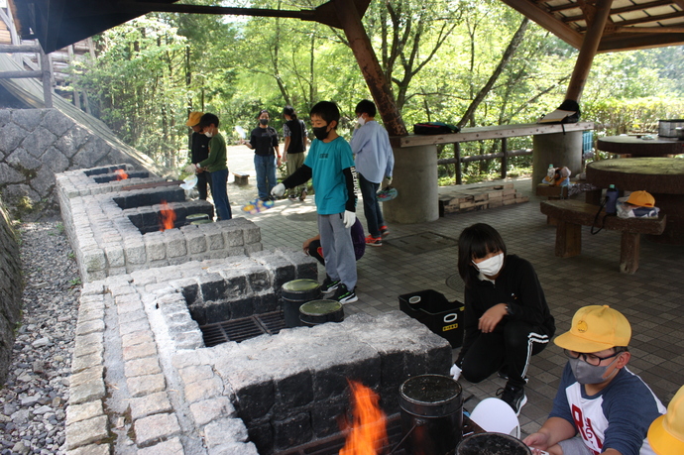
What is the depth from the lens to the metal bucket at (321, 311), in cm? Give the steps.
Edges: (299, 315), (343, 308)
True size across the view: about 29.1 cm
Apparent size = sqrt((343 - 299)^2 + (315 - 308)^2) = 45 px
Focal length: about 540 px
Depth = focal length * true size / apparent size = 540 * 29.1 / 45 = 349.2 cm
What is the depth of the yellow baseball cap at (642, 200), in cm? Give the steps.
Edges: (627, 199), (655, 201)
True size across the view: about 31.0 cm
Apparent size = sqrt((655 - 627)^2 + (201 - 199)^2) = 28 px
Depth = focal length * true size / apparent size = 540 * 31.0 / 28 = 597.9 cm
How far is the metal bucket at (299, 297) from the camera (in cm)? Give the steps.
Edges: (300, 278), (300, 326)
True size across the view: about 35.0 cm
Apparent size = 326 - 278 = 48 px
Depth = focal length * true size / apparent size = 540 * 35.0 / 48 = 393.8 cm
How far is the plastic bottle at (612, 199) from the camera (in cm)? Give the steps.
Edges: (613, 184), (609, 214)
True size across the view: about 34.2 cm
Apparent size = sqrt((613 - 609)^2 + (214 - 184)^2) = 30 px
Depth = focal length * true size / apparent size = 540 * 34.2 / 30 = 615.6 cm
